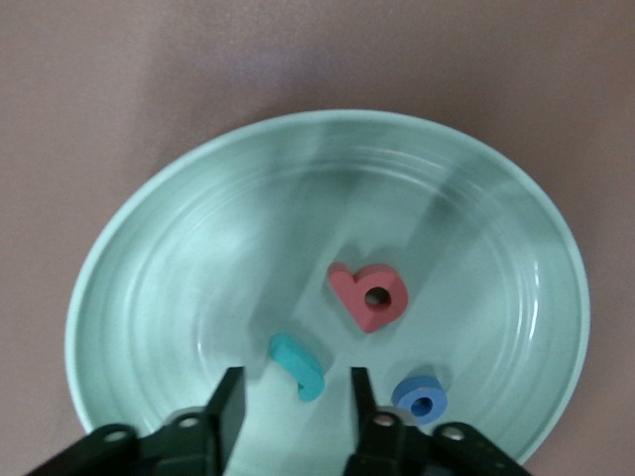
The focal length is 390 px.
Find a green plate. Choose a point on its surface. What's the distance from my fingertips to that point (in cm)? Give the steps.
Where the fingertips would meet: at (296, 387), depth ≈ 16.4 cm
Green plate: at (150, 258), depth ≈ 14.2 cm
Forward = object depth - fingertip depth = 14.2 - 16.4 = -2.2 cm
Right of the fingertips ≈ -5.3 cm
Down from the fingertips ≈ -5.6 cm
Total distance = √(forward² + right² + down²) = √((-2.2)² + (-5.3)² + (-5.6)²) = 8.0 cm
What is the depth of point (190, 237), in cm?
14.3
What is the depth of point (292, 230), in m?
0.148
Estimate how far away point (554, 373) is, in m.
0.162
